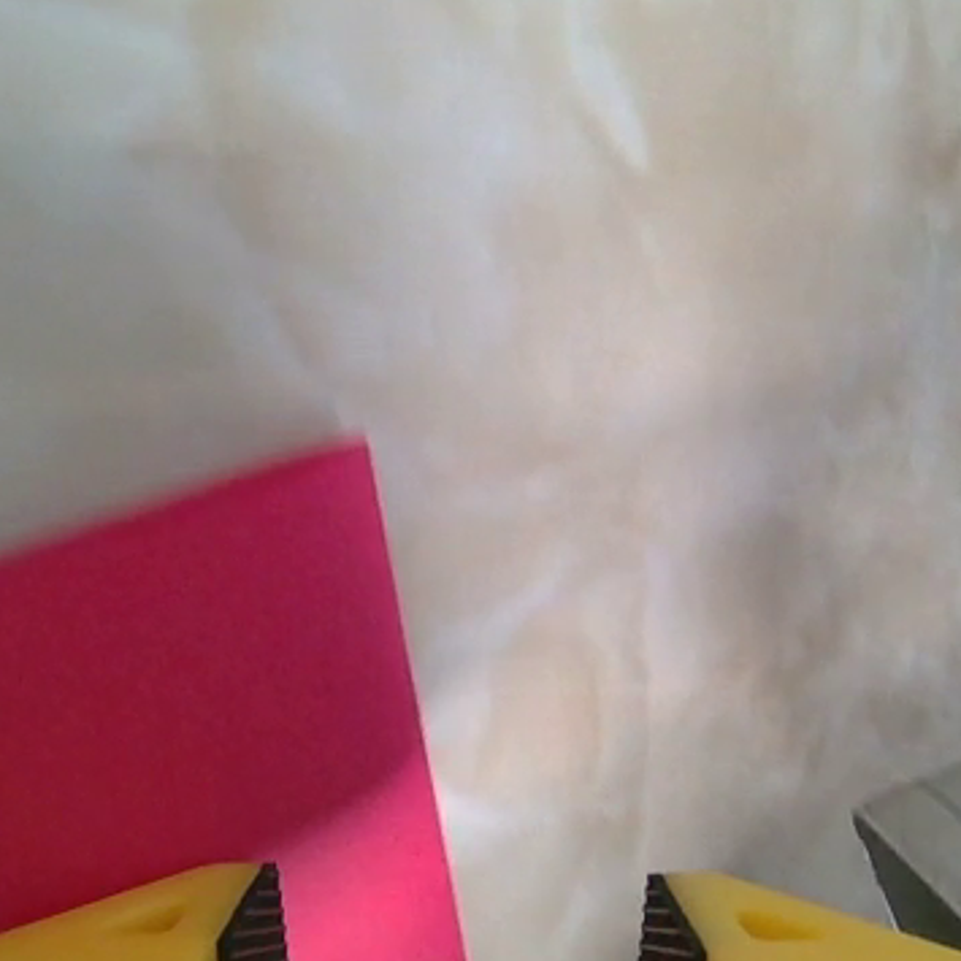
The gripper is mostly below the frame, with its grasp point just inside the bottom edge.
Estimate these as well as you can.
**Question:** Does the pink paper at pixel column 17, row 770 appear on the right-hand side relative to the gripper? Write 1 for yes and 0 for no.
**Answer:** 0

